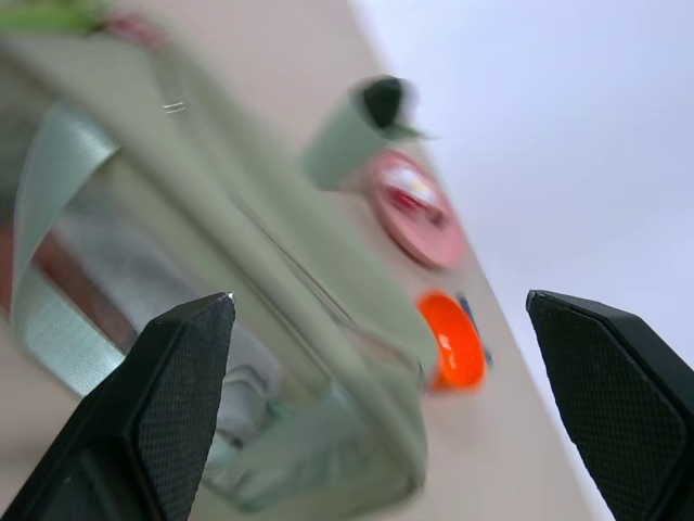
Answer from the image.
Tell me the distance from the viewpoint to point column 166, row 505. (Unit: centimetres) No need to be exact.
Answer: 7 cm or so.
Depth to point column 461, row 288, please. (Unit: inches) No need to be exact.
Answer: It's about 23 in away.
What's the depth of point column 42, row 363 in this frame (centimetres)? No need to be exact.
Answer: I'd estimate 20 cm.
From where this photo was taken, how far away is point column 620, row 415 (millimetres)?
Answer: I'd say 69 mm.
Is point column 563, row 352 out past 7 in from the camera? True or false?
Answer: False
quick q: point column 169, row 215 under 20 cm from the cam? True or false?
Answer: True
